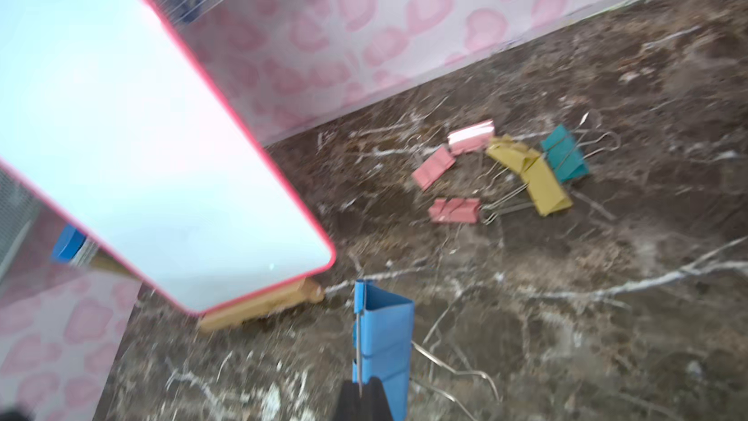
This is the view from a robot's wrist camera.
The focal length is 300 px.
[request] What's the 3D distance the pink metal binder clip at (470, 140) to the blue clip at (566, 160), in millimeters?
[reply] 104
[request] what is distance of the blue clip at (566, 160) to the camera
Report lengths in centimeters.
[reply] 29.9
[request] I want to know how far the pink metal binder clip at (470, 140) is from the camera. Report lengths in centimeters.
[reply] 36.7
